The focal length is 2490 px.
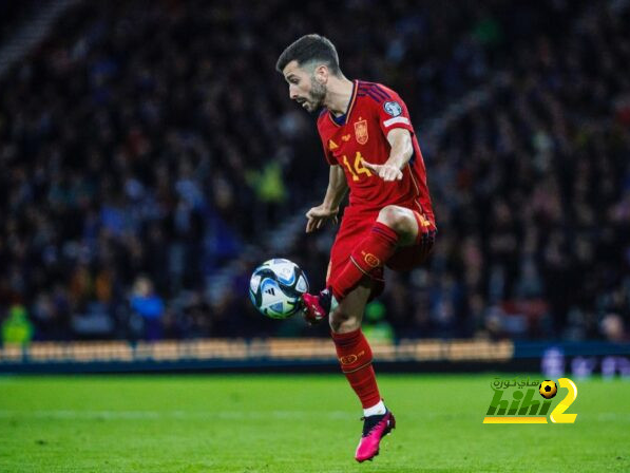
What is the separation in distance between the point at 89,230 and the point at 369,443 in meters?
27.3

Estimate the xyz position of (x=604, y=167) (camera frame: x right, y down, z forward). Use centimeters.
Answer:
(455, -109, 3916)

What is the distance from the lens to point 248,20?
4987 centimetres

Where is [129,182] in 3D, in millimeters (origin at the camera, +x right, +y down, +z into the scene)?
(-3252, -951, 43526)

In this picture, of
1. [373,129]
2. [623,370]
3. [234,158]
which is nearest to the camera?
[373,129]

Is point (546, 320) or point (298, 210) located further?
point (298, 210)

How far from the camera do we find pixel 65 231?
42244 millimetres

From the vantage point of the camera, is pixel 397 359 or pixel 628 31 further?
pixel 628 31

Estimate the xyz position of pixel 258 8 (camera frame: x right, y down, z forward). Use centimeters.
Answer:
(-116, -462, 5050)

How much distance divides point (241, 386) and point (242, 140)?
11.7m

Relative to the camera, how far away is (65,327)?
128 ft

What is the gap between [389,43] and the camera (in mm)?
48033

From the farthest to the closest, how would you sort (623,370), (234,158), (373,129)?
(234,158) > (623,370) > (373,129)

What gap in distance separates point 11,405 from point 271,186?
17625 millimetres

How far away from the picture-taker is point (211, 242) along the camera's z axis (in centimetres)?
4206

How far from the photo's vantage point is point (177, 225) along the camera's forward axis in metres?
41.4

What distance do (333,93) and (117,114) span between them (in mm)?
31048

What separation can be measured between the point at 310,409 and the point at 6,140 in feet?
71.1

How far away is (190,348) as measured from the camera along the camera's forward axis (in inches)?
1492

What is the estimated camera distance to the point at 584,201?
38913 mm

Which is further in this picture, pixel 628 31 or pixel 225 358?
pixel 628 31

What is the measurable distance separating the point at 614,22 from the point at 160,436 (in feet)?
87.9

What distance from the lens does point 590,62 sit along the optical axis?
147 feet
